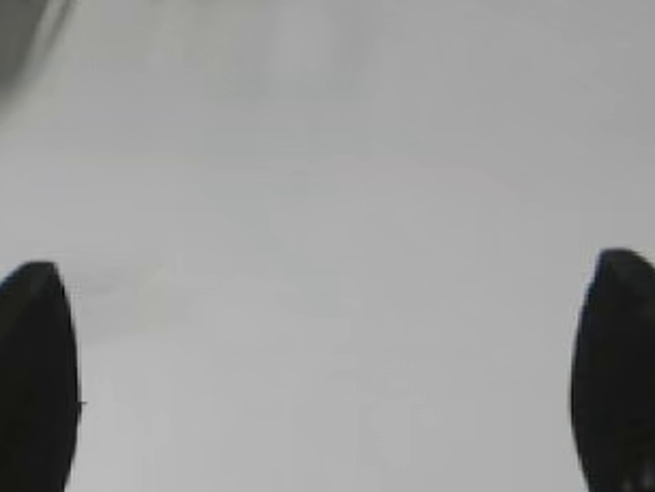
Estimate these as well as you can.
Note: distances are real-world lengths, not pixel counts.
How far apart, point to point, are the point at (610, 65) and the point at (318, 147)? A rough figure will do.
0.13 m
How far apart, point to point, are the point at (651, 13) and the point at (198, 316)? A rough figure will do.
0.23 m
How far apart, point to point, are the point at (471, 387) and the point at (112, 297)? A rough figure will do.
0.12 m
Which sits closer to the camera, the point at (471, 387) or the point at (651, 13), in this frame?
The point at (471, 387)
